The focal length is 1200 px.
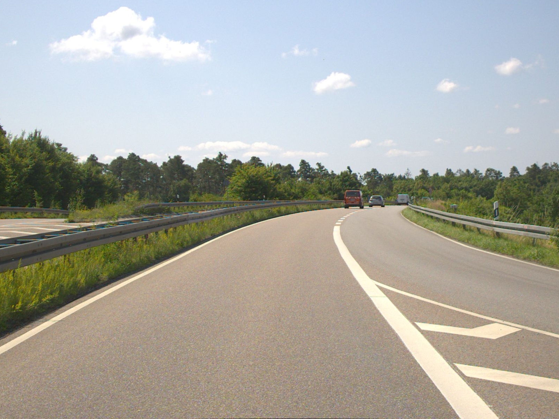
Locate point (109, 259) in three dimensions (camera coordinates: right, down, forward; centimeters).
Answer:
(-300, 88, 2116)

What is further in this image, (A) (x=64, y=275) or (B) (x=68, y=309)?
(A) (x=64, y=275)

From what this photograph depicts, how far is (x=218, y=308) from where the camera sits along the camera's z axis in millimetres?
15224

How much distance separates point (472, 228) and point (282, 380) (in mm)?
31935

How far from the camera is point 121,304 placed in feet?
51.4

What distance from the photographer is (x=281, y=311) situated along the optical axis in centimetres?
1501

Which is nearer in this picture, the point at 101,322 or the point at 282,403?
the point at 282,403

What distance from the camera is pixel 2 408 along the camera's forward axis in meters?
8.28

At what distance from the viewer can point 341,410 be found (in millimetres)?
8235

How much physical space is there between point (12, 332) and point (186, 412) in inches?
190

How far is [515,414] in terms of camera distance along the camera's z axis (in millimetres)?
8086

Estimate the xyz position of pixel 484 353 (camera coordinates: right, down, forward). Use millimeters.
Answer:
(1941, 1350, 11317)

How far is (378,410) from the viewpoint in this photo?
8.22 meters

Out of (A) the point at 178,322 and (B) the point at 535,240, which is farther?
(B) the point at 535,240

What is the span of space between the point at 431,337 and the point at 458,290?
21.0ft

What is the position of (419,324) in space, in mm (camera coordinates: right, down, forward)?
(1597, 1305, 13638)

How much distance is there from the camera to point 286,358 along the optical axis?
35.3 feet

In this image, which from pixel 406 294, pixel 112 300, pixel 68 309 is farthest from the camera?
pixel 406 294

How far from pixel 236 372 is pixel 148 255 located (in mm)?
15389

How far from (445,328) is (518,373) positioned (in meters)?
3.18

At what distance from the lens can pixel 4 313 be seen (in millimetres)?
13157

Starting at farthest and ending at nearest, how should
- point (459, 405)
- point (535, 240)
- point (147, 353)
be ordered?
point (535, 240), point (147, 353), point (459, 405)

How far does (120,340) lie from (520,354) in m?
3.92
